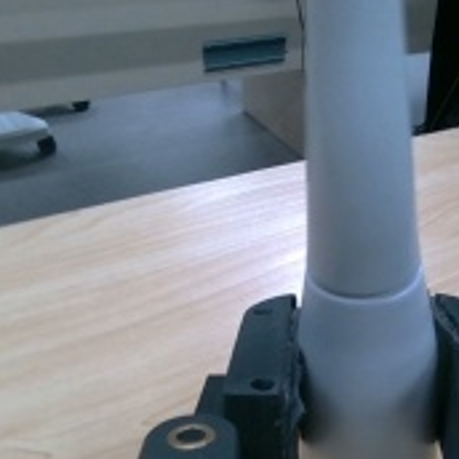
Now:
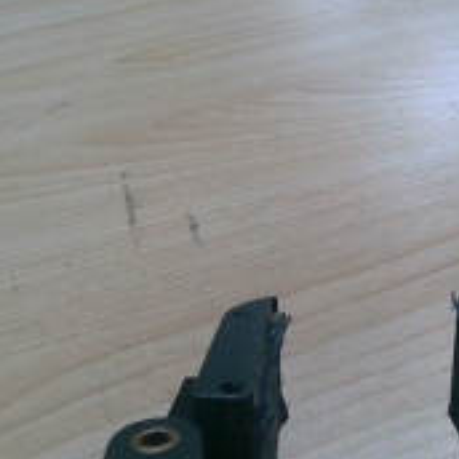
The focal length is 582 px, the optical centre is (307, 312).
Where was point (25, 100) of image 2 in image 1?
out of view
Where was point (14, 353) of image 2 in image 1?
out of view
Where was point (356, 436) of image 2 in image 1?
out of view
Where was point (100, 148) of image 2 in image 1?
out of view
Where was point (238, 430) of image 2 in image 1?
on the gripper
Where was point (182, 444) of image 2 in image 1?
on the gripper
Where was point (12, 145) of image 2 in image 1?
out of view
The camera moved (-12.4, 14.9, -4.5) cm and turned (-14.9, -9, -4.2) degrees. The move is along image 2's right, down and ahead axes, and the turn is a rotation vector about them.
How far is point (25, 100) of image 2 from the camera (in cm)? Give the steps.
Match in image 1: out of view, so can't triangulate
Depth by eye ~ 25.5 cm
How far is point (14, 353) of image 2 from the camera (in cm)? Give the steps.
Match in image 1: out of view, so can't triangulate
Depth by eye ~ 18.0 cm
